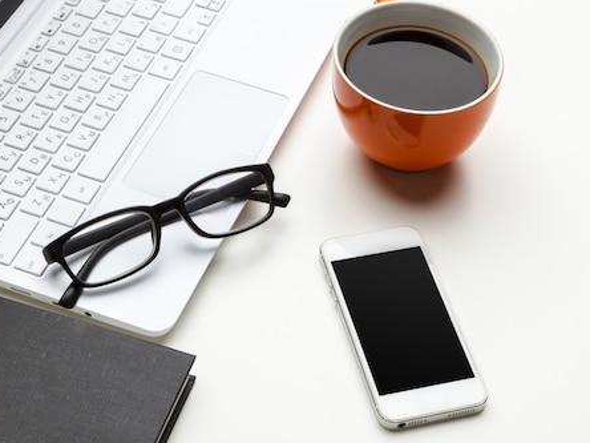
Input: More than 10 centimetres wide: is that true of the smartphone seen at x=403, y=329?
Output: no
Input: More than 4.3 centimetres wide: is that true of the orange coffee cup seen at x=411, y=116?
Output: yes
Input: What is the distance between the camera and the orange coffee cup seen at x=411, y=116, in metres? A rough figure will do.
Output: 0.72 metres
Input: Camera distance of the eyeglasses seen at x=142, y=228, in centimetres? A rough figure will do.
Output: 73 centimetres
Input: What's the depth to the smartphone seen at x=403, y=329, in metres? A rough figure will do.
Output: 0.70 metres
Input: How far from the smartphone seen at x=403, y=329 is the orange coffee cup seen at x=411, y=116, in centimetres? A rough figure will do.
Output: 12 centimetres
